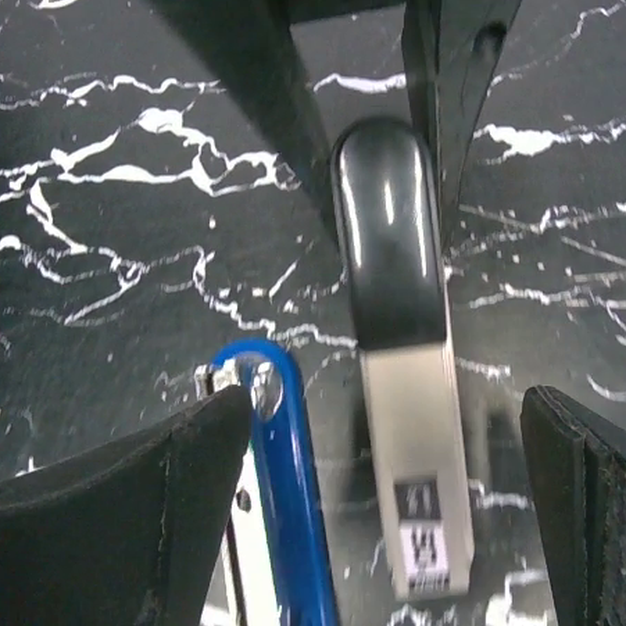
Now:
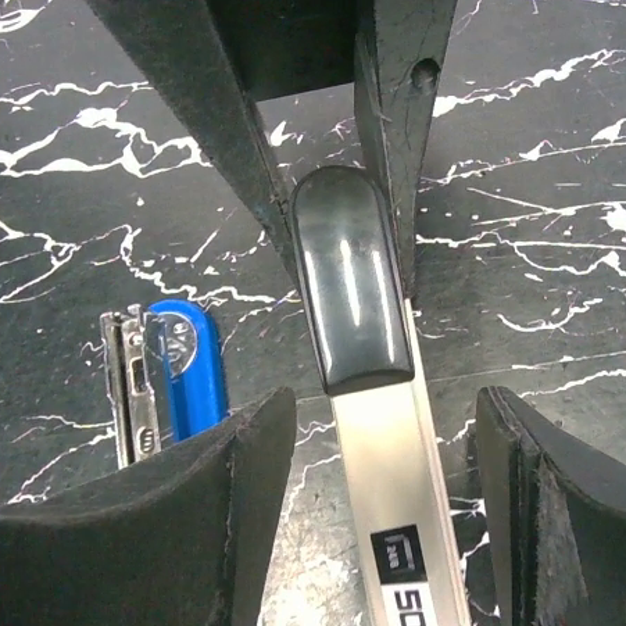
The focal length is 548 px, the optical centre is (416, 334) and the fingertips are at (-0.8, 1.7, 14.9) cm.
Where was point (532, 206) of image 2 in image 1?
out of view
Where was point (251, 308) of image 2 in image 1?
[334, 352]
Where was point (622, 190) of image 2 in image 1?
out of view
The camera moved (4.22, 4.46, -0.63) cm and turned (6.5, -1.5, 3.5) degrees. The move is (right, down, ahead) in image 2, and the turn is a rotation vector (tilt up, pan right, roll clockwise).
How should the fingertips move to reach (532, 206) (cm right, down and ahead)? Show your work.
Same point in image 1: out of view, so can't triangulate
Depth by eye ~ 22.6 cm
Right of the camera = (x - centre x) * depth / focal length = (532 - 416) * 22.6 / 548 = 4.8 cm
Down from the camera = (y - centre y) * depth / focal length = (206 - 334) * 22.6 / 548 = -5.3 cm
Offset = (right, down, depth) - fingertips = (4.8, -5.3, 22.6) - (-0.8, 1.7, 14.9) = (5.6, -7.0, 7.7) cm
Would closing now pinch that exact spot? no
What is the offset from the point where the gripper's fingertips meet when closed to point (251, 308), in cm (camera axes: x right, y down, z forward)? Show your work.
Same point in image 1: (334, 352)
Lens distortion: small
Corrected for the turn = (334, 352) rotated by (-6.5, 1.5, -3.5) degrees = (351, 419)
Disparity in y = 419 - 308 = 111 px
Pixels from centre = 419 - 334 = 85 px
Depth = (focal length * move down - pixels from centre * move ahead) / disparity = (548 * 4.46 - 85 * (-0.63)) / 111 = (2444.08 - (-53.55)) / 111 = 2497.63 / 111 = 22.5 cm
Right of the camera = (x - centre x) * depth / focal length = (251 - 416) * 22.5 / 548 = -6.8 cm
Down from the camera = (y - centre y) * depth / focal length = (308 - 334) * 22.5 / 548 = -1.1 cm
Offset = (right, down, depth) - fingertips = (-6.8, -1.1, 22.5) - (-0.8, 1.7, 14.9) = (-6.0, -2.8, 7.6) cm
Would closing now pinch that exact spot? no
